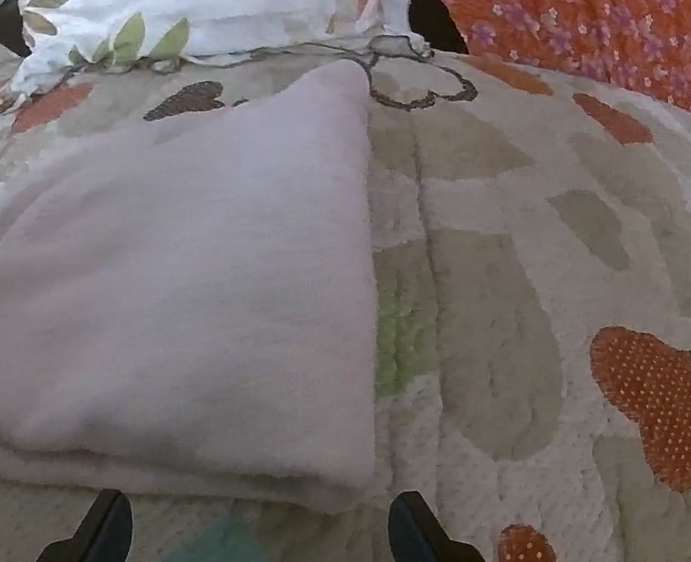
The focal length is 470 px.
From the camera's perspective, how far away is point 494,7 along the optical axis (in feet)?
1.537

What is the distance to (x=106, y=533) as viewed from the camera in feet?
0.258

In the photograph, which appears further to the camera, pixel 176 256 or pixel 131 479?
pixel 176 256

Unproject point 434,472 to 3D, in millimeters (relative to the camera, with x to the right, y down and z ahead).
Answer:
(35, 70, 163)

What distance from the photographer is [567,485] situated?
16.3cm

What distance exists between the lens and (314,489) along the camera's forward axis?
0.392 feet

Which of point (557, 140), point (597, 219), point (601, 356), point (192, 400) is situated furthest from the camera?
point (557, 140)

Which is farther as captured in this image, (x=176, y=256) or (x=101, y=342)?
(x=176, y=256)

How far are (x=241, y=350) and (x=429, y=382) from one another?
8.6 centimetres

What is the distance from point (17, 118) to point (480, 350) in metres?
0.454

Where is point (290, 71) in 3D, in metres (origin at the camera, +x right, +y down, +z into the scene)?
(-0.042, -0.193, 0.394)

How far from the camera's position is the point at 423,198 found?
0.899ft

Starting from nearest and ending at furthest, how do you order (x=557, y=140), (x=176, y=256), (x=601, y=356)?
(x=176, y=256), (x=601, y=356), (x=557, y=140)

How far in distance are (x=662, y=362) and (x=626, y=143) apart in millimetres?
246

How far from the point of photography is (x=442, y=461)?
0.544ft

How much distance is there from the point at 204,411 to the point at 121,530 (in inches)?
1.78

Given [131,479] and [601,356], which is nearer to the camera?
[131,479]

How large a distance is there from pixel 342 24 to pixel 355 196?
1.037ft

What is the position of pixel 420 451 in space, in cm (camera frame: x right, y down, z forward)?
(3.0, 6.3, 16.8)

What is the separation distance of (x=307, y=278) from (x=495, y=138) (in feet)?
0.795

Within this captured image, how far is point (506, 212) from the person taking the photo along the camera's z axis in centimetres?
27.5

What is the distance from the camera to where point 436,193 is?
27.8 cm

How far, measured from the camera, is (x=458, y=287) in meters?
0.228
